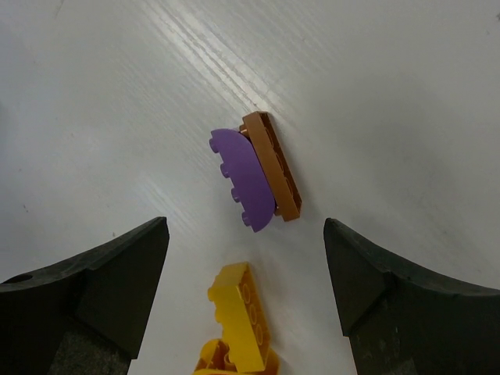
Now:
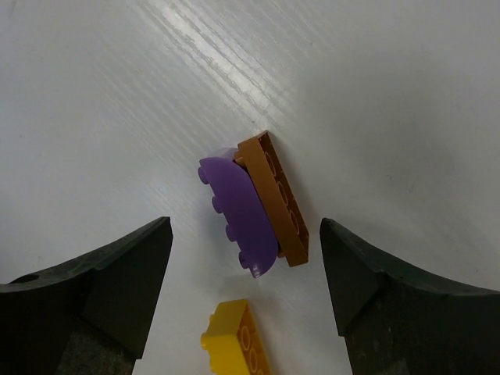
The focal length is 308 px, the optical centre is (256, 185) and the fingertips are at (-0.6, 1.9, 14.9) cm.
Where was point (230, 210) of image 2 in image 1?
[236, 175]
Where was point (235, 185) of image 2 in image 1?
[240, 152]
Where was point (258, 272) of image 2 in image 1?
[258, 227]
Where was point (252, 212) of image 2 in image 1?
[254, 175]
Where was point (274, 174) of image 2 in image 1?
[273, 146]
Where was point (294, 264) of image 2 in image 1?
[288, 219]
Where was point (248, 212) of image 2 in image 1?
[251, 176]
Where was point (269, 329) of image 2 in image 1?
[266, 290]
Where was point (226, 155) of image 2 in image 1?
[233, 129]
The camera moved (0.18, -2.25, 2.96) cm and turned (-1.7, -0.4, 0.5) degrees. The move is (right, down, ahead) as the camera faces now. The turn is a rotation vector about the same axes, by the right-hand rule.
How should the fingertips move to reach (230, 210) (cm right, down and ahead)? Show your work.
In image 1: (236, 175)
Lens distortion: small
Without the rotation = (236, 175) rotated by (1.7, 0.4, -0.5) degrees = (238, 166)
Shift in y = 166 - 210 = -44 px
Pixels from centre = 166 - 185 = -19 px
Depth = (focal length * move down - pixels from centre * move ahead) / shift = (308 * (-2.25) - (-19) * 2.96) / (-44) = (-693 - (-56.24)) / (-44) = -636.76 / (-44) = 14.5 cm
Right of the camera = (x - centre x) * depth / focal length = (230 - 256) * 14.5 / 308 = -1.2 cm
Down from the camera = (y - centre y) * depth / focal length = (210 - 185) * 14.5 / 308 = 1.2 cm
Offset = (right, down, depth) - fingertips = (-1.2, 1.2, 14.5) - (-0.6, 1.9, 14.9) = (-0.6, -0.7, -0.4) cm
Between the fingers? yes
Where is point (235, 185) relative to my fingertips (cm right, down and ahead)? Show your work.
In image 1: (240, 152)
Lens distortion: small
Without the rotation = (240, 152) rotated by (1.7, 0.4, -0.5) degrees = (242, 143)
Shift in y = 143 - 185 = -42 px
Pixels from centre = 143 - 185 = -42 px
Depth = (focal length * move down - pixels from centre * move ahead) / shift = (308 * (-2.25) - (-42) * 2.96) / (-42) = (-693 - (-124.32)) / (-42) = -568.68 / (-42) = 13.5 cm
Right of the camera = (x - centre x) * depth / focal length = (235 - 256) * 13.5 / 308 = -0.9 cm
Down from the camera = (y - centre y) * depth / focal length = (185 - 185) * 13.5 / 308 = 0.0 cm
Offset = (right, down, depth) - fingertips = (-0.9, 0.0, 13.5) - (-0.6, 1.9, 14.9) = (-0.3, -1.9, -1.4) cm
Between the fingers? no
